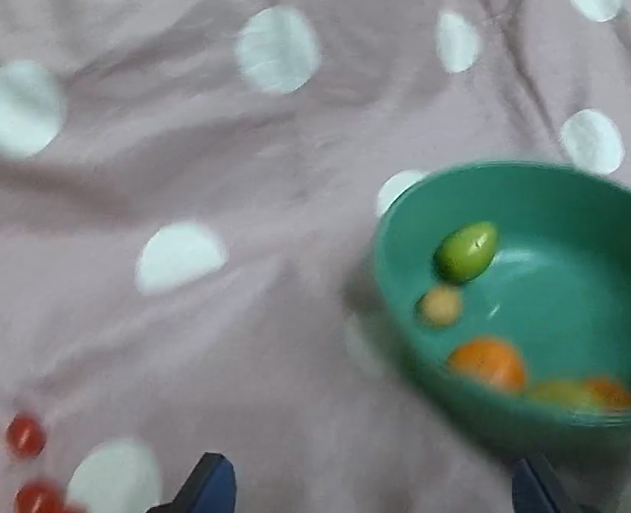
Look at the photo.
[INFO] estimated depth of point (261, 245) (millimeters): 370
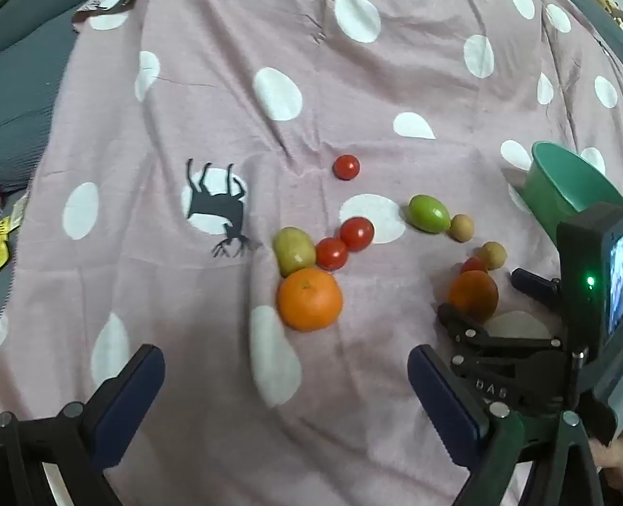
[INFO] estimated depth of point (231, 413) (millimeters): 161
